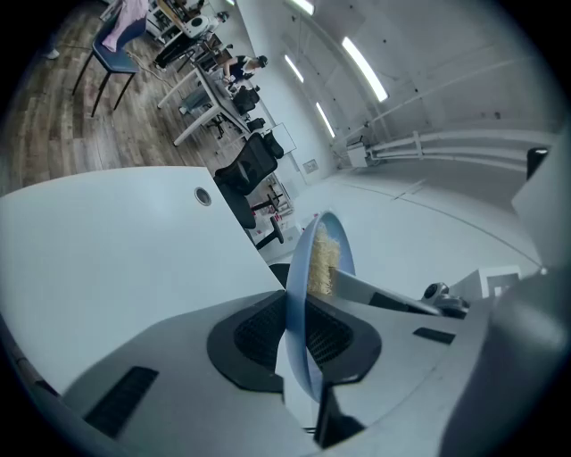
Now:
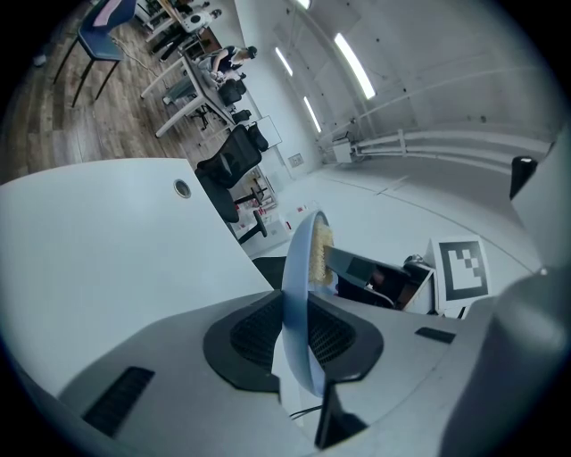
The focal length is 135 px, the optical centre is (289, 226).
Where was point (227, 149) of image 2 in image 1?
[243, 157]
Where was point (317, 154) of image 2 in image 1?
[331, 160]
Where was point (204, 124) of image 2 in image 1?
[220, 133]
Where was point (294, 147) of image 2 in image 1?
[309, 153]
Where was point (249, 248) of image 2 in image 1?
[266, 254]
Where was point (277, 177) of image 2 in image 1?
[292, 183]
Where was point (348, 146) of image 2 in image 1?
[363, 150]
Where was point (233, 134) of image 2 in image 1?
[248, 142]
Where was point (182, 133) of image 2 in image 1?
[199, 142]
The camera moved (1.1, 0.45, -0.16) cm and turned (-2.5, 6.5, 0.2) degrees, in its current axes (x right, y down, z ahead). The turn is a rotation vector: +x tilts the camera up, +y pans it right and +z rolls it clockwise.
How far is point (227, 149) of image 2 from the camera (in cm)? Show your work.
Match in image 1: (243, 157)
Lens distortion: too large to triangulate
Depth by eye ~ 111.1 cm
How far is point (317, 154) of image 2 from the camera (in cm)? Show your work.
Match in image 1: (331, 160)
Lens distortion: too large to triangulate
Depth by eye ~ 516.7 cm
